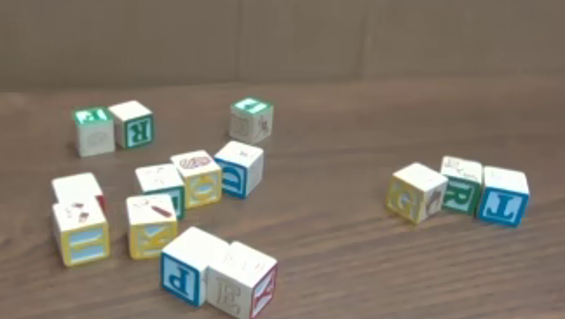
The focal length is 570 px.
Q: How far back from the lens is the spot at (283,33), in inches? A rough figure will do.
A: 25 in, roughly.
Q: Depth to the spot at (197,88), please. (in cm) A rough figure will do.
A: About 62 cm.
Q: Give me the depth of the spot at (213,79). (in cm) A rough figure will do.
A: Its depth is about 64 cm.
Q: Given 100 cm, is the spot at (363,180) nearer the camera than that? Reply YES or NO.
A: YES.
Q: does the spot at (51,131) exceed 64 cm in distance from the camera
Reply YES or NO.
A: NO.
